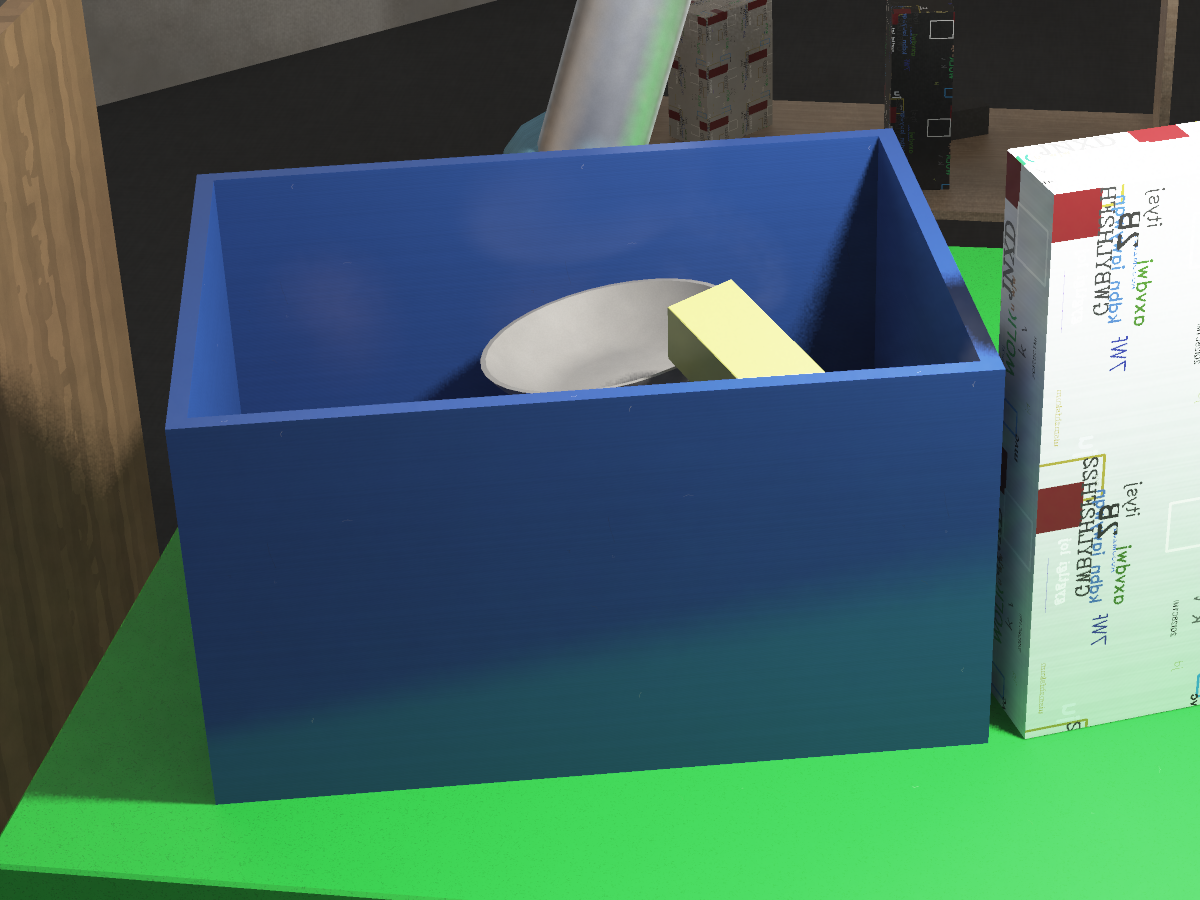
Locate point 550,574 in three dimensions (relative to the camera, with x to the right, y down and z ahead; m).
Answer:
(-0.024, 0.061, 1.289)

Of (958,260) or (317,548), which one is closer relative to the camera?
(317,548)

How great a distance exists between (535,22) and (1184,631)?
283.6 centimetres

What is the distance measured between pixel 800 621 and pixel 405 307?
13.76 inches

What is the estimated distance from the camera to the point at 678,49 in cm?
277.9

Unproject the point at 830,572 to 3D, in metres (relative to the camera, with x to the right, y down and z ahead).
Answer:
(0.114, 0.061, 1.302)

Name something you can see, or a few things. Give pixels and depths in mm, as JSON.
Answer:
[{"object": "bowl", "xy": [591, 340], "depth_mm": 1503}]

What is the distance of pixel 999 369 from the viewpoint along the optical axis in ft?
4.11

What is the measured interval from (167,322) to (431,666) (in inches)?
77.26

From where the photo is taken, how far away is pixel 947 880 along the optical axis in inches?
49.88

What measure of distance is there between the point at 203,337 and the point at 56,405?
1.905ft

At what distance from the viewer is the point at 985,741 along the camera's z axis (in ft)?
4.47

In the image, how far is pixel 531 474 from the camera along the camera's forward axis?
1.26 metres

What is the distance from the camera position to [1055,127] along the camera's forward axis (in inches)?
111.23

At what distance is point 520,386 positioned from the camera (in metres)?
1.46

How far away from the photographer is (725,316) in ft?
4.47

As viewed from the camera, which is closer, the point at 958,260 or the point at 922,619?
the point at 922,619
